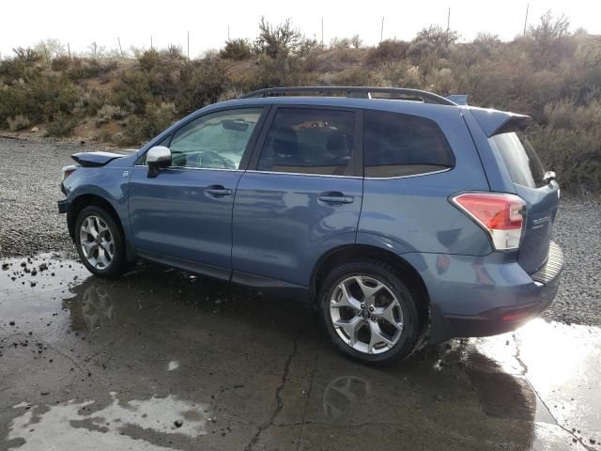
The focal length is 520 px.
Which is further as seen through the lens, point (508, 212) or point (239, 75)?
point (239, 75)

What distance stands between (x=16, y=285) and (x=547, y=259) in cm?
470

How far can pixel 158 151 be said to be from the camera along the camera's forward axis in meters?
4.42

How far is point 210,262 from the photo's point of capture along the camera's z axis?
434 centimetres

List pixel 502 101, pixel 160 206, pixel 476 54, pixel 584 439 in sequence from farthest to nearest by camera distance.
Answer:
pixel 476 54 → pixel 502 101 → pixel 160 206 → pixel 584 439

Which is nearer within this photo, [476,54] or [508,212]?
[508,212]

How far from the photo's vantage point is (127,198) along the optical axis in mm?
4809

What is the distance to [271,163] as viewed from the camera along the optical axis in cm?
401

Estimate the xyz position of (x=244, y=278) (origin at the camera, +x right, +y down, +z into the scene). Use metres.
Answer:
(-0.44, 0.42, 4.16)

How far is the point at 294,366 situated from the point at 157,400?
958 millimetres

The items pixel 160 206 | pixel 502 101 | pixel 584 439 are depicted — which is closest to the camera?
pixel 584 439

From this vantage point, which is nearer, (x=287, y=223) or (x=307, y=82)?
(x=287, y=223)

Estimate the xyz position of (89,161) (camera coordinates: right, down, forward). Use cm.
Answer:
(-209, -64, 518)

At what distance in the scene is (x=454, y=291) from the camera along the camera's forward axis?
322 cm

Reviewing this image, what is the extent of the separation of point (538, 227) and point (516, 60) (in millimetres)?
14215

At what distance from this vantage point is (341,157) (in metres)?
3.69

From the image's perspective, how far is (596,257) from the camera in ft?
20.1

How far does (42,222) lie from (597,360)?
6.78 m

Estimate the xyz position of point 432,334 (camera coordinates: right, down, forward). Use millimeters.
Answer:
(852, 707, 3379)

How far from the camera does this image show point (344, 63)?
2108 centimetres

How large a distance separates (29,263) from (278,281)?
3226 mm

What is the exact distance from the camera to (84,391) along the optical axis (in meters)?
3.28

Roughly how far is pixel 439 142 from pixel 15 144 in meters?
18.0
